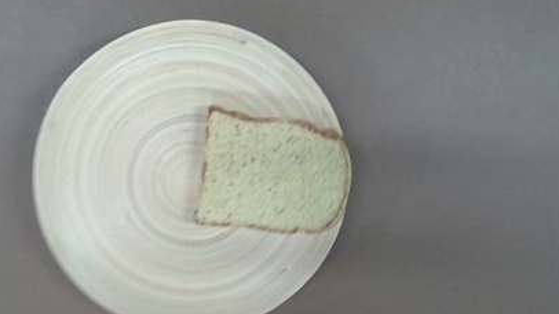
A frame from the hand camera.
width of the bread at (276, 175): 0.14m
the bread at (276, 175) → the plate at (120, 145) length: 0.15m
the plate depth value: 0.52m
